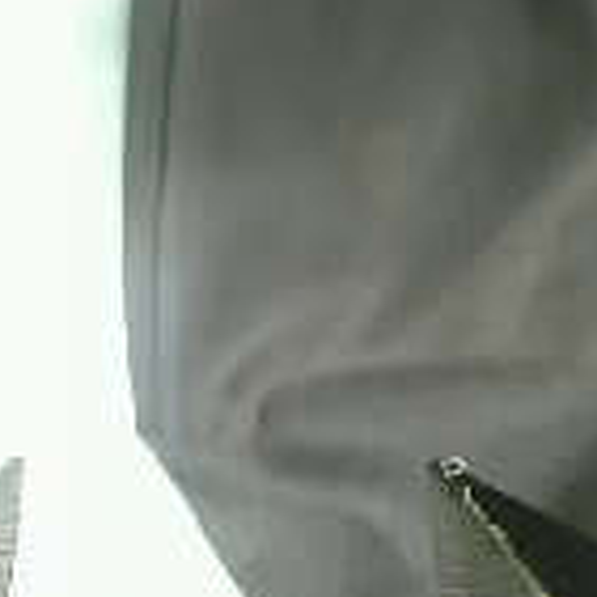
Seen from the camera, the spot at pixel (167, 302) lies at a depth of nineteen centimetres.
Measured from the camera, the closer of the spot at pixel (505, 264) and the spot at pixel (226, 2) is the spot at pixel (226, 2).
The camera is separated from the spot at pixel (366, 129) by twenty centimetres.
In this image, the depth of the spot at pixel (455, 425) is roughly twenty-seven centimetres.
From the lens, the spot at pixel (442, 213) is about twenty-two centimetres away.
